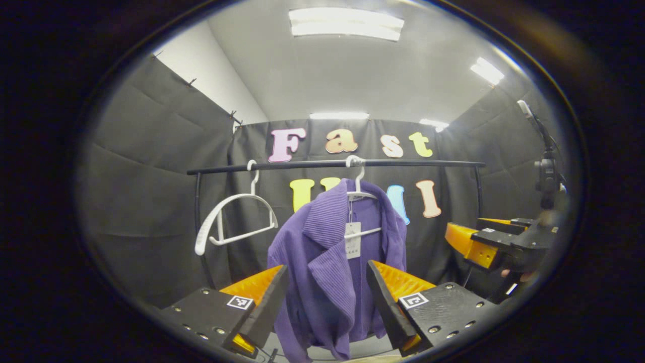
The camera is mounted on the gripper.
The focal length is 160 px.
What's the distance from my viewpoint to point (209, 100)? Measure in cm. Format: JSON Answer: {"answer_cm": 87.9}
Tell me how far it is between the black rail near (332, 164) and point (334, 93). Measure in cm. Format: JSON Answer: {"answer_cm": 236.1}
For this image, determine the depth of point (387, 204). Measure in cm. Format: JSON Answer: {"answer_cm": 36.7}
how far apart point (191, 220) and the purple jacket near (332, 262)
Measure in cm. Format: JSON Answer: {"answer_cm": 98.3}
